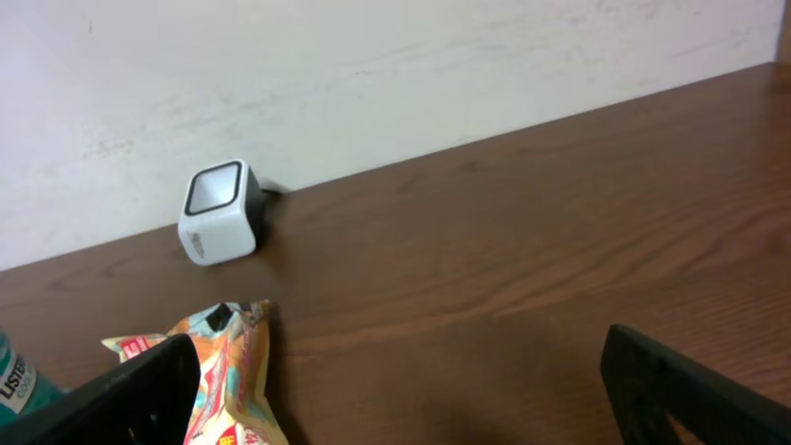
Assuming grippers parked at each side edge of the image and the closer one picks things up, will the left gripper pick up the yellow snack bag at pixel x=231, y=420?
yes

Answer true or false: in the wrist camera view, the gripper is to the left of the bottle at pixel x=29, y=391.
false

